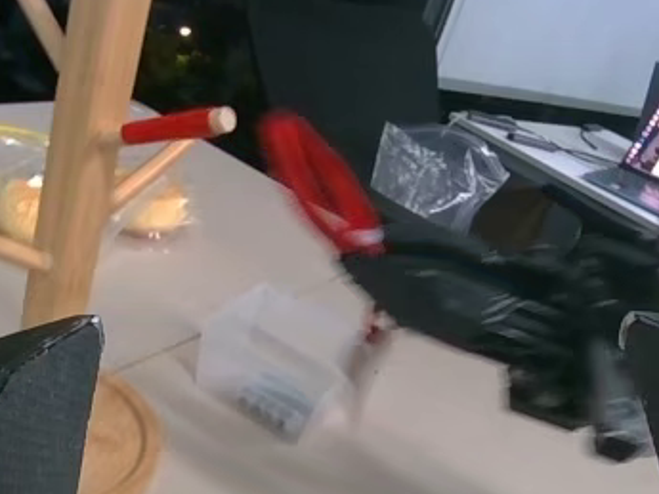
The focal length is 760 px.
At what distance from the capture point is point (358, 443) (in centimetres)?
46.4

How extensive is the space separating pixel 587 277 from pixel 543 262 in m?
0.015

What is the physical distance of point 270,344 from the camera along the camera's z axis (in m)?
0.505

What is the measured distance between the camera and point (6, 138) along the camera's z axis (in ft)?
1.797

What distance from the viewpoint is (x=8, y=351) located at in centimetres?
7.9

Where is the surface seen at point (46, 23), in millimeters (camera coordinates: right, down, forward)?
(-113, -89, 302)

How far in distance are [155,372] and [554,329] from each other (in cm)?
29.1

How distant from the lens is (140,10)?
0.934 ft

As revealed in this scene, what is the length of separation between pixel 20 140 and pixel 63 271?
0.853 feet

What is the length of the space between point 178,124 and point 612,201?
48.02 inches

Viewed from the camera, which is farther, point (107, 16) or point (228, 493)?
point (228, 493)

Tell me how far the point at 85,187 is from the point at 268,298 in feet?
0.858

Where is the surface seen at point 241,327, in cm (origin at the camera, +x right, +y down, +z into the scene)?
(-6.0, 5.5, 51.1)

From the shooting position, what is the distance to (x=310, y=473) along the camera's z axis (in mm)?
427

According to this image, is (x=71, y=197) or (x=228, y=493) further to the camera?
(x=228, y=493)

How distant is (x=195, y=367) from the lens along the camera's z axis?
489mm

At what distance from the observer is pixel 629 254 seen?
0.247 metres

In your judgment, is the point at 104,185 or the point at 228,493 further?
the point at 228,493

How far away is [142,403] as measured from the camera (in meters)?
0.420

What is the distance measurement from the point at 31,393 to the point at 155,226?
558 millimetres

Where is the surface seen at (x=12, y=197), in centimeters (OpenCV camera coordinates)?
(-23.2, -3.6, 54.6)
